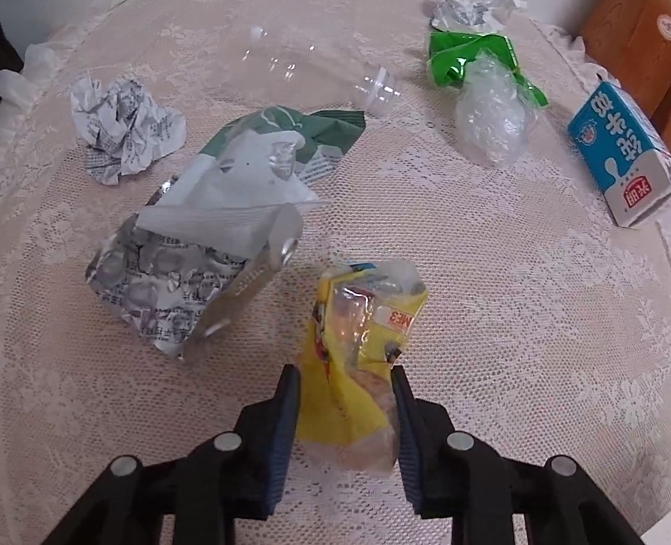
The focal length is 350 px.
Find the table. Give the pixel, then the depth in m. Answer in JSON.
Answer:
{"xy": [545, 352], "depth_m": 0.152}

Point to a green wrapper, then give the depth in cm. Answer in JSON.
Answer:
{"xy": [466, 51], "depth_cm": 18.8}

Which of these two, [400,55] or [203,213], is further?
[400,55]

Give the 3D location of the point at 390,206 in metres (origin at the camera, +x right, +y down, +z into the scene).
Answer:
(0.029, -0.035, 0.178)

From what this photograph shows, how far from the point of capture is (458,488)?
2.48 inches

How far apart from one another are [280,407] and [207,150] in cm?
12.3

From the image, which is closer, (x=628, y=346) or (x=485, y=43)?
(x=628, y=346)

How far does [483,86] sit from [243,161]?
152 mm

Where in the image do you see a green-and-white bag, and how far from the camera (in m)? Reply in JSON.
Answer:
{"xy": [281, 150], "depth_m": 0.129}

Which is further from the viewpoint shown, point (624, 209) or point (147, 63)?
point (147, 63)

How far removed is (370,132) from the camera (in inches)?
7.87

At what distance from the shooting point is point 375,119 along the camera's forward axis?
205mm

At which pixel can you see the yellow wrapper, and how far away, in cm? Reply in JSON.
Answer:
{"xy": [357, 358], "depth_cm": 11.2}

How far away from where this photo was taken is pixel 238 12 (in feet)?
0.84

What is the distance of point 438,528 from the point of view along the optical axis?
11.5cm

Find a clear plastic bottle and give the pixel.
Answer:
(309, 66)

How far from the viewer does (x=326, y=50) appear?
23.4 cm

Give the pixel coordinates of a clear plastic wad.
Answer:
(494, 122)

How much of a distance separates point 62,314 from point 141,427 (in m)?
0.08

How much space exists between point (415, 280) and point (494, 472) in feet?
0.23

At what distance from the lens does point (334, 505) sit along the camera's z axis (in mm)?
118

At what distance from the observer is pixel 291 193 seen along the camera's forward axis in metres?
0.14

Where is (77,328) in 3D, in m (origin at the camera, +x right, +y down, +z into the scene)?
(-0.130, 0.026, 0.137)
